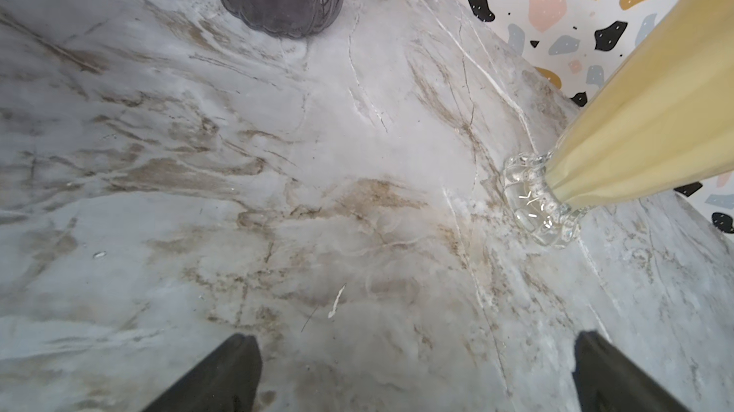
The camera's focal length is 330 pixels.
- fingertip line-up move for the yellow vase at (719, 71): 15.5 cm to the right, 4.9 cm up.
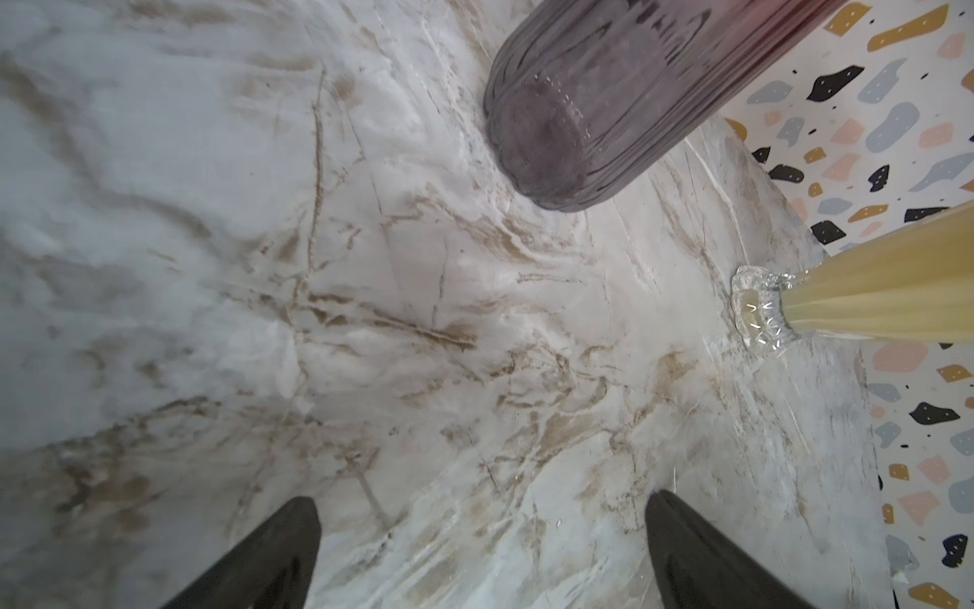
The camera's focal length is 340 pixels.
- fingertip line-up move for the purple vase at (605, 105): 5.7 cm to the right, 9.8 cm up.
